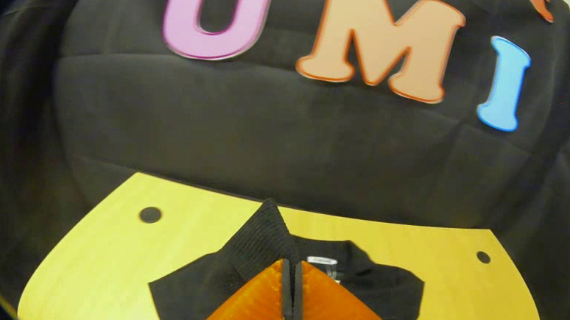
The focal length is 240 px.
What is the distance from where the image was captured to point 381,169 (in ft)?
1.668

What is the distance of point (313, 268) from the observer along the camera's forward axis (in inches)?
4.75

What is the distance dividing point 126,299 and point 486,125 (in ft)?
2.769

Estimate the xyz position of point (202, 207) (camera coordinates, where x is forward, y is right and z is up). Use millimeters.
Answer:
(475, -181, -115)

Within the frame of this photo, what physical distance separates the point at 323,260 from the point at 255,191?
25.8cm

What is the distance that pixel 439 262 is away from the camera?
1.303 feet

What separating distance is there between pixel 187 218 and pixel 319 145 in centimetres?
32.9

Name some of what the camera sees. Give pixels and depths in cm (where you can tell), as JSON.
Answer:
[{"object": "black button-up garment", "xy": [385, 293], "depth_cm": 30.1}, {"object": "light wooden table", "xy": [97, 271]}]

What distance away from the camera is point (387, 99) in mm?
442

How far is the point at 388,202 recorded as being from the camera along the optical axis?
543mm

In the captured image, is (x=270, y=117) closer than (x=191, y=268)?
No

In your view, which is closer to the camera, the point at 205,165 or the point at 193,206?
the point at 193,206

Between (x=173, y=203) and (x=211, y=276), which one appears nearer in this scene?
(x=211, y=276)

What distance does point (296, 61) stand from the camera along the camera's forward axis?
43.4cm

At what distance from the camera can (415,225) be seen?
0.565m

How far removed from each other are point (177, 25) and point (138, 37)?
0.123 m

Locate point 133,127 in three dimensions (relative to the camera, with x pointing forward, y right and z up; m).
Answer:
(0.517, -0.400, 0.097)

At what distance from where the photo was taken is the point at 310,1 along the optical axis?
0.375 m
